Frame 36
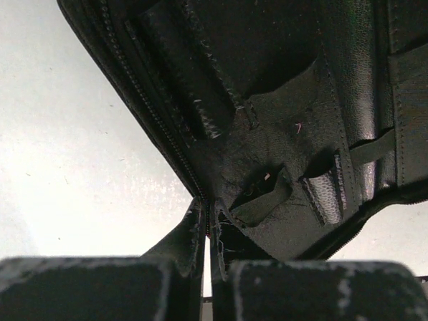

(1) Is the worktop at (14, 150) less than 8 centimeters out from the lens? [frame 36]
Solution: No.
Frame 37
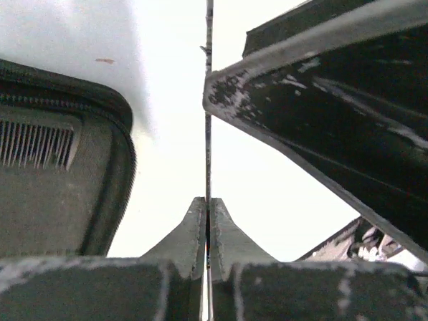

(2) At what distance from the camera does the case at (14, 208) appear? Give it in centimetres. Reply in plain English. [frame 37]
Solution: The case at (14, 208) sits about 13.1 centimeters away.
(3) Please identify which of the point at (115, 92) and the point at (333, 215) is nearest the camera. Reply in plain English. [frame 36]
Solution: The point at (115, 92), it seems.
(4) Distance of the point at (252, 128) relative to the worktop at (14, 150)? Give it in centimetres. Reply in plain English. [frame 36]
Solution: Around 12.5 centimeters.
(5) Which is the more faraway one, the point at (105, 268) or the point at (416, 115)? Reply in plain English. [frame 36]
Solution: The point at (416, 115) is more distant.
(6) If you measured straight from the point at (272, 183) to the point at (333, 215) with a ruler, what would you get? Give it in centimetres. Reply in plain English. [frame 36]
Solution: roughly 6.2 centimeters
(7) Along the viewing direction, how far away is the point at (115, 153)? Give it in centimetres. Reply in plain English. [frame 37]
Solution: It's roughly 14.2 centimeters from the lens.
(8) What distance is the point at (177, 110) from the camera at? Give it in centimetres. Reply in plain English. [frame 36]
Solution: The point at (177, 110) sits about 14.0 centimeters away.
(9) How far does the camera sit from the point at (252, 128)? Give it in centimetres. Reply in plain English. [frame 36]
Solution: 16.1 centimeters or so.
